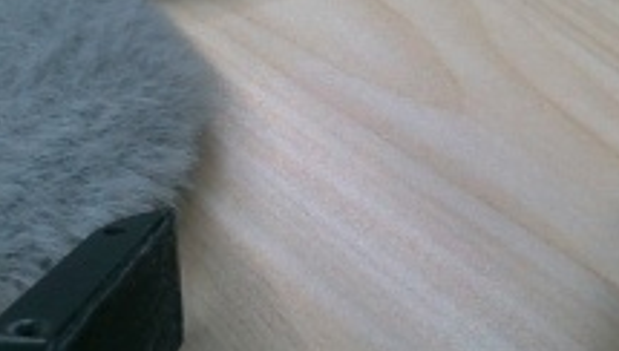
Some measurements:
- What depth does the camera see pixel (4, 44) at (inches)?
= 4.3
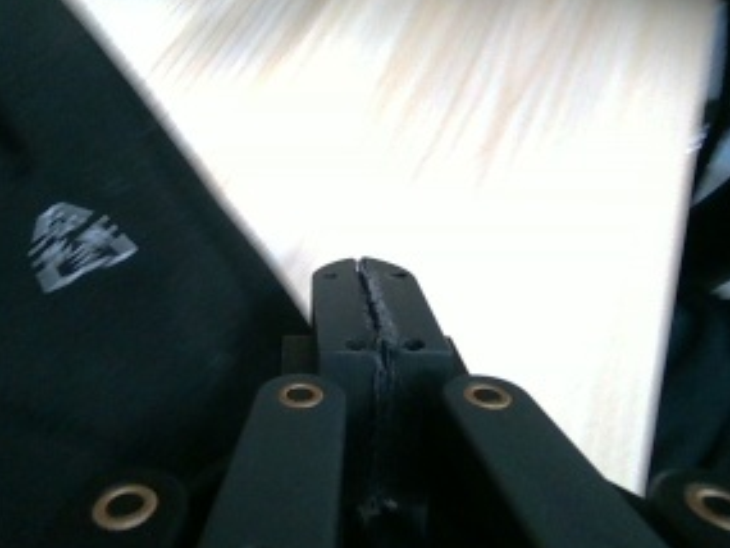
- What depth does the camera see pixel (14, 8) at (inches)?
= 4.7
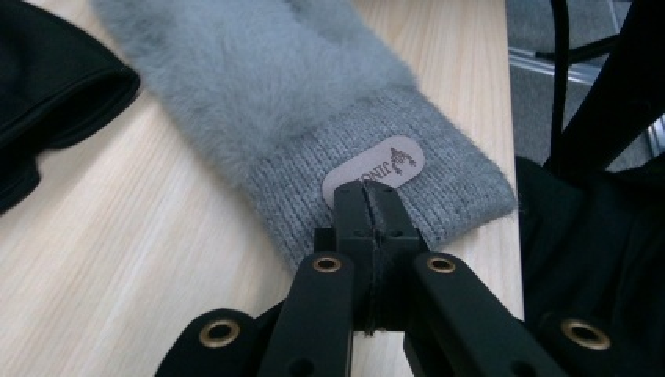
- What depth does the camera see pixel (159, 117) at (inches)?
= 6.0
